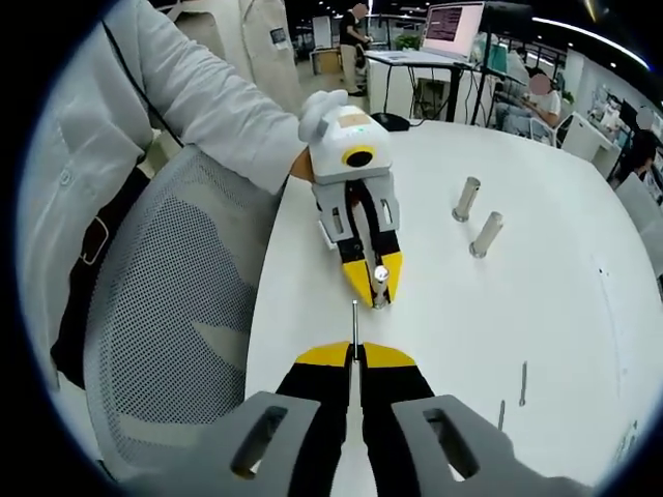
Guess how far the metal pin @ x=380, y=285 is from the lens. 184 millimeters
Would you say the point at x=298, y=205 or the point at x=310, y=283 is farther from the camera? the point at x=298, y=205
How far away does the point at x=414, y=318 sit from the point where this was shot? 213 millimeters
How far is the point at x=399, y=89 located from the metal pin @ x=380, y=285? 1915 millimeters
